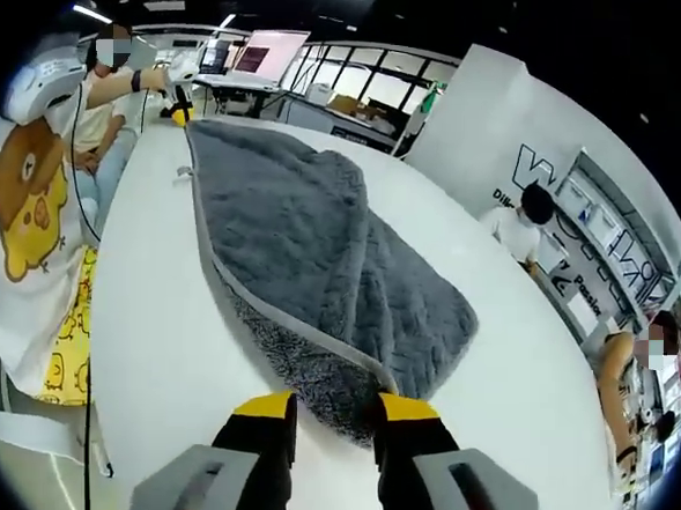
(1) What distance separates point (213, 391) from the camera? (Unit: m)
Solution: 0.12 m
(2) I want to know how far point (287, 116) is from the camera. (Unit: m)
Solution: 2.59 m
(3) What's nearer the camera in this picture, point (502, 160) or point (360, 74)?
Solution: point (502, 160)
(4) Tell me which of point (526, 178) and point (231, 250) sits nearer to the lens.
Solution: point (231, 250)
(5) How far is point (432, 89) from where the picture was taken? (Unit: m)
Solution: 2.17 m
